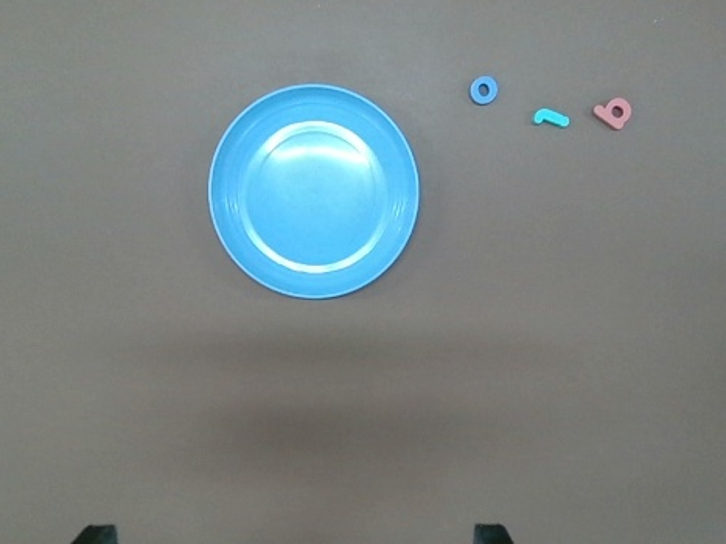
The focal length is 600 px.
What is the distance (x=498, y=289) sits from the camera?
610mm

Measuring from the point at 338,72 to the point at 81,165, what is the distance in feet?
0.87

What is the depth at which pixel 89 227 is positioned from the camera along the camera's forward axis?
0.59 metres

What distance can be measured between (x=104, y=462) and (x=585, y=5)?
2.168 feet

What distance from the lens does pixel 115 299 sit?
0.60m

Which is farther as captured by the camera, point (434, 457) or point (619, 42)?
point (434, 457)

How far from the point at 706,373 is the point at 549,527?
0.753ft

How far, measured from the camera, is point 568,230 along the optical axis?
60.4cm

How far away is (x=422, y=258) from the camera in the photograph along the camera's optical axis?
60.4cm

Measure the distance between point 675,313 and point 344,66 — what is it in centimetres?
40.9

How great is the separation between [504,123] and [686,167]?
0.18 m

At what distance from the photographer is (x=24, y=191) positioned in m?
0.59

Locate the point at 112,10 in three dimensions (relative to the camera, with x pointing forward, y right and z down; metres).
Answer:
(0.566, -0.235, -0.245)

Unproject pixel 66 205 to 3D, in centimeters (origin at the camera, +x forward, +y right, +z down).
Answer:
(58.9, -29.5, -6.6)

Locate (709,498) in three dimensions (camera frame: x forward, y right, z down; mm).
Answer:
(643, 371, 243)

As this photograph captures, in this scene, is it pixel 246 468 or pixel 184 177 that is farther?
pixel 246 468

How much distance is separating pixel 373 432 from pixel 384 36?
39.1 cm

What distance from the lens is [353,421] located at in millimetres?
623

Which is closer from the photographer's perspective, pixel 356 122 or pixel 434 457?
pixel 356 122

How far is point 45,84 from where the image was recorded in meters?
0.57

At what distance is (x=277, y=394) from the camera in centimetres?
61.8
